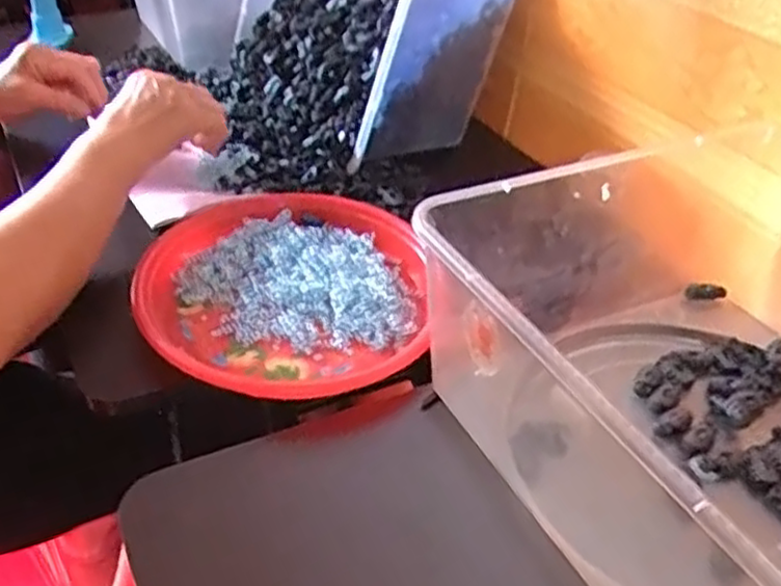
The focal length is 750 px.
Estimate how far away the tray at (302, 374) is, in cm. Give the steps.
Edges: (128, 294), (427, 294)
Actual size ≈ 23.2 cm
Size in pixels = 427 - 128 = 299 px
Distance = focal length · actual size / size in pixels = 750 · 23.2 / 299 = 58.2 cm
